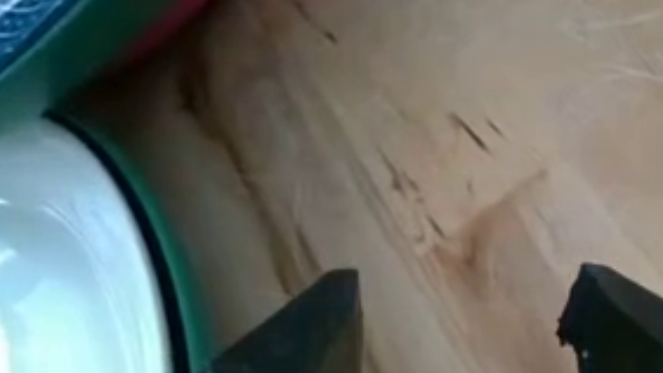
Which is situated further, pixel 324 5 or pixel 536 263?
pixel 324 5

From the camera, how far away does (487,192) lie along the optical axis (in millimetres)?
188

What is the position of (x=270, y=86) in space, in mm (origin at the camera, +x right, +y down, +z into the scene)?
(-18, -30, 235)

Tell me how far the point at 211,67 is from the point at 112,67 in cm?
4.5

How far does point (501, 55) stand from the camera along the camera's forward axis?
19.7 centimetres

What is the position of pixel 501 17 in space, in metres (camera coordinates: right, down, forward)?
(0.046, -0.045, 0.201)

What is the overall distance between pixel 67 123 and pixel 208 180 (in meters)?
0.042

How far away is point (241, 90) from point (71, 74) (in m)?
0.057

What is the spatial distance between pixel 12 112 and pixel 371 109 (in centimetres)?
9.2

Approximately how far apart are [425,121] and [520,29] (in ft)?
0.114

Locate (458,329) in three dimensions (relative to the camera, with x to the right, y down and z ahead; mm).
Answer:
(31, 34, 181)

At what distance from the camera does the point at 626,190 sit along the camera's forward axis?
0.170m

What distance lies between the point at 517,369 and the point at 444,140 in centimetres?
6.1

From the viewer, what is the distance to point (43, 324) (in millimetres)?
234

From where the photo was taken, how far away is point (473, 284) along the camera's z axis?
0.599ft

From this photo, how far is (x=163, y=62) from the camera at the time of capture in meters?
0.261

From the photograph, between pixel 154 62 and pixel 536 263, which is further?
pixel 154 62

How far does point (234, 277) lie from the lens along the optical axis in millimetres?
219

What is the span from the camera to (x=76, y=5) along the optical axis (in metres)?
0.180

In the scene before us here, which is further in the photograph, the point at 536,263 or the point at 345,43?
the point at 345,43

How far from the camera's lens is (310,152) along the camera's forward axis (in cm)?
21.9
